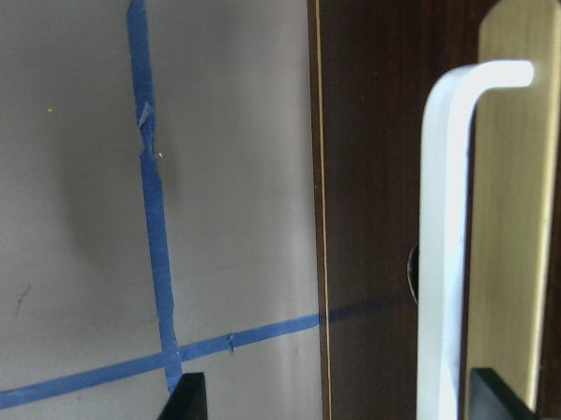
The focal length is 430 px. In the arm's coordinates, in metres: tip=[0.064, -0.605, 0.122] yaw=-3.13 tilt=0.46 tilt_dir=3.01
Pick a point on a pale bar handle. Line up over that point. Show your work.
Pale bar handle: at (443, 261)
Going straight down, the gripper lands at: (231, 285)
Gap right in the picture ≈ 0.022 m
Gap up in the picture ≈ 0.050 m
Picture right, in the arm's axes = (cos(yaw), sin(yaw)) = (cos(-3.13), sin(-3.13)) = (-1.000, -0.012)
Picture up, in the arm's axes = (-sin(yaw), cos(yaw)) = (0.012, -1.000)
Move = gap right * picture right + gap up * picture up = 0.022 * (-1.000, -0.012) + 0.050 * (0.012, -1.000) = (-0.021, -0.050) m
Goal = tip + move = (0.064, -0.605) + (-0.021, -0.050) = (0.043, -0.655) m
Distance to move = sqrt((-0.021)^2 + (-0.050)^2) = 0.054 m
Lined up before the move (within 0.02 m)? 0.054 >= 0.02, so no
